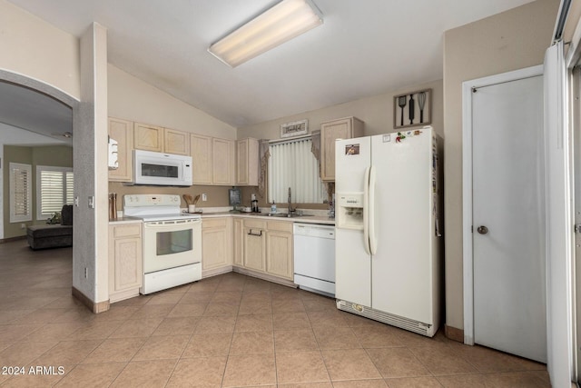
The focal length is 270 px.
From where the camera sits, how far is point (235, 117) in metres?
4.62

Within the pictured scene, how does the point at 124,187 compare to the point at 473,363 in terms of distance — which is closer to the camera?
the point at 473,363

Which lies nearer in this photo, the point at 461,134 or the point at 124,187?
the point at 461,134

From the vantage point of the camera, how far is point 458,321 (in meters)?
2.22

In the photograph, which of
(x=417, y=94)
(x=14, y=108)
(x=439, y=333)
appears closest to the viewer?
(x=439, y=333)

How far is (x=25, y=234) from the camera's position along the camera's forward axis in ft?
23.7

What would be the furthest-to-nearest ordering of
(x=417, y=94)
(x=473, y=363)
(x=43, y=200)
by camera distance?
(x=43, y=200) > (x=417, y=94) > (x=473, y=363)

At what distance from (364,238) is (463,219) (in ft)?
2.70

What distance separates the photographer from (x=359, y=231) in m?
2.63

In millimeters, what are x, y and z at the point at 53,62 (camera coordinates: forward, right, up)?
(2744, -2437, 1351)

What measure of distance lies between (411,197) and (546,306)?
1103mm

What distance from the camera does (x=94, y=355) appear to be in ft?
6.60

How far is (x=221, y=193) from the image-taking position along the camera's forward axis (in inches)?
190

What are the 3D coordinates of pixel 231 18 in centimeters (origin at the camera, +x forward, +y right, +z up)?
(248, -55, 162)

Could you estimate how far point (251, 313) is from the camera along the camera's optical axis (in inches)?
107

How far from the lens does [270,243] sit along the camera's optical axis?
145 inches

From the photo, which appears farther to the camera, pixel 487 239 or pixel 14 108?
pixel 14 108

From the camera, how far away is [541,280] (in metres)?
1.91

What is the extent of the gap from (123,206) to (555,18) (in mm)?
4723

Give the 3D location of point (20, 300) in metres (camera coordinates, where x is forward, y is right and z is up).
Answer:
(3.09, -3.12, -1.23)

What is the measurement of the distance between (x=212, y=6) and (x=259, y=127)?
2383 mm

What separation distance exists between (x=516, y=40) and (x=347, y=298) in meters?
2.58

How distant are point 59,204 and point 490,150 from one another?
10.1m
